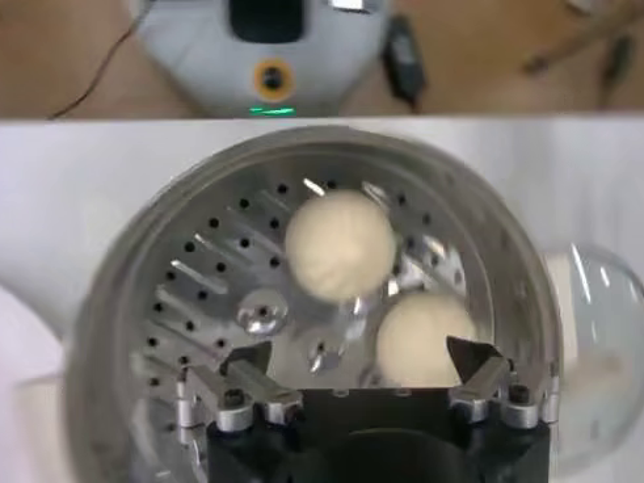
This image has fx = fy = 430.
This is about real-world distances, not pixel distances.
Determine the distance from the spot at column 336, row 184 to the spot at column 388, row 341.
approximately 11.8 centimeters
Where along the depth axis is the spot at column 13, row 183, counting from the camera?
approximately 41.2 centimeters
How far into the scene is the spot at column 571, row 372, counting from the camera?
approximately 47.2 centimeters
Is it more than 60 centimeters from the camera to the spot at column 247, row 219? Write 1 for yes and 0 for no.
0
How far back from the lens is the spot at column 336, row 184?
approximately 31.0 centimeters
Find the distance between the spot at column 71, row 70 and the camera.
approximately 107.8 centimeters
